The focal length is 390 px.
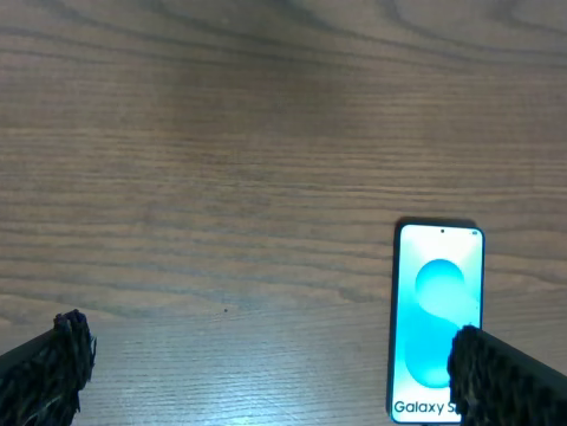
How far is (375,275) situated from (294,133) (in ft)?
0.429

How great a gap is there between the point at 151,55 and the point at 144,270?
16.5cm

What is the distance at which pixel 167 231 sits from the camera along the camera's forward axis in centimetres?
28.6

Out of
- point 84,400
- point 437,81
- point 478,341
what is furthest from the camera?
point 437,81

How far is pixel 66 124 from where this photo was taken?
0.913 ft

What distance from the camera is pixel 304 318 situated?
0.984 ft

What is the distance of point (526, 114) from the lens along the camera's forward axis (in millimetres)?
345

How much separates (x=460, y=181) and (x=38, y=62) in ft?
1.138

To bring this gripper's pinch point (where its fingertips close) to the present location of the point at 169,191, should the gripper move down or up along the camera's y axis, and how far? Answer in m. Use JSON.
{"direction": "up", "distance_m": 0.050}

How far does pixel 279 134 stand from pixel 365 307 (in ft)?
0.504

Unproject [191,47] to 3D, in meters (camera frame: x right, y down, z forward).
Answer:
(-0.072, -0.129, 0.297)

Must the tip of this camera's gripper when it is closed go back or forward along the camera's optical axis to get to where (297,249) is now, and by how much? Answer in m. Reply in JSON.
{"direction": "forward", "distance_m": 0.207}

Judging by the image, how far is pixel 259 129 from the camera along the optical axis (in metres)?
0.302

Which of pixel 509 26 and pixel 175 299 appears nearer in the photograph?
pixel 175 299

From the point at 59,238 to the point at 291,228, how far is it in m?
0.172

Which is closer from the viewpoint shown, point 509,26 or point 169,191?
point 169,191

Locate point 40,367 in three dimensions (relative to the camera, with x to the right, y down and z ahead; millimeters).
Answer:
(-51, 32, 78)

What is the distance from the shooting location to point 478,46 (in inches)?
13.41

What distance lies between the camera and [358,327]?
307mm

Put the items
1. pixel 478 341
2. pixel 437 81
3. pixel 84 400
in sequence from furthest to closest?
1. pixel 437 81
2. pixel 84 400
3. pixel 478 341

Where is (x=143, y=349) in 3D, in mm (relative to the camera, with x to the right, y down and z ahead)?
(-103, 101, 278)

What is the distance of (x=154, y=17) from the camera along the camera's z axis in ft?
0.963

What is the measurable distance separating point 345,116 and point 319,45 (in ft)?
0.204

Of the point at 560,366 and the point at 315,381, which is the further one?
the point at 560,366

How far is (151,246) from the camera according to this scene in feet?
0.930

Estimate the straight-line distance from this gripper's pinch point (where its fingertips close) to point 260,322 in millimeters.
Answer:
205

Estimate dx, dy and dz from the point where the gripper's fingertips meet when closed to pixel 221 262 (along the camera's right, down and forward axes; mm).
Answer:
(-43, 3, 196)
